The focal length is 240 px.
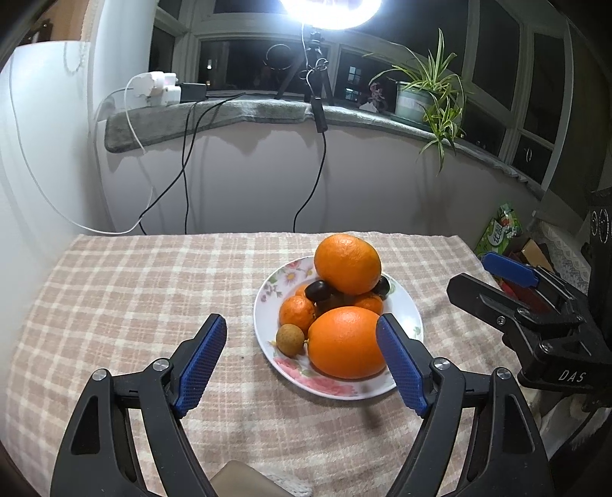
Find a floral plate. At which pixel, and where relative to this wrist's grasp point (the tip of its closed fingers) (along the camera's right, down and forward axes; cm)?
(409, 317), offset (12.1, 3.6, 10.8)

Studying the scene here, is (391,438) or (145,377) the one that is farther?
(391,438)

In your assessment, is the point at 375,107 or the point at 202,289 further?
the point at 375,107

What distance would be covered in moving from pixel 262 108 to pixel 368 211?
0.35 meters

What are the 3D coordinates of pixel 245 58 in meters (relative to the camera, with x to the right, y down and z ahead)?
(-0.275, -0.956, 0.828)

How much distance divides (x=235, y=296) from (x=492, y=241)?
860mm

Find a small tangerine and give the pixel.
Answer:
(296, 313)

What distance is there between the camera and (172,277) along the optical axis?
270 millimetres

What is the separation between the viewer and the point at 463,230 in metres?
0.67

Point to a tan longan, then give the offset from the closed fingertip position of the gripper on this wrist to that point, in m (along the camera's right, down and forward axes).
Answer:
[290, 335], offset (-0.009, 0.034, 0.061)

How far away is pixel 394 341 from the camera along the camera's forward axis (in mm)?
91

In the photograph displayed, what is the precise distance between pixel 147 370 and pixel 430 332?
0.29 metres

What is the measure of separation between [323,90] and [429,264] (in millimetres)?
420

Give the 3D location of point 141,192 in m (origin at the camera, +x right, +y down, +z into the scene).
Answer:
(-0.354, -0.136, 0.421)

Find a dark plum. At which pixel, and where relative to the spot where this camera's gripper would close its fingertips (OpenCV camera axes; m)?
(317, 290), offset (0.015, 0.001, 0.098)

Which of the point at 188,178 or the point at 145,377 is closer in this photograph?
the point at 145,377

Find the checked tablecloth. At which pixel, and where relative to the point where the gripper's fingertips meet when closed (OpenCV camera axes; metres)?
(134, 290), offset (-0.213, 0.011, 0.112)

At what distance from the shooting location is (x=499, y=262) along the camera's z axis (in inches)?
6.06

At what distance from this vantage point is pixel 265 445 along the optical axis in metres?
0.14

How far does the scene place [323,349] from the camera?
0.18 metres

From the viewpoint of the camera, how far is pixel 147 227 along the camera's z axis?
1.564ft

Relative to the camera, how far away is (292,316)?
0.696 feet
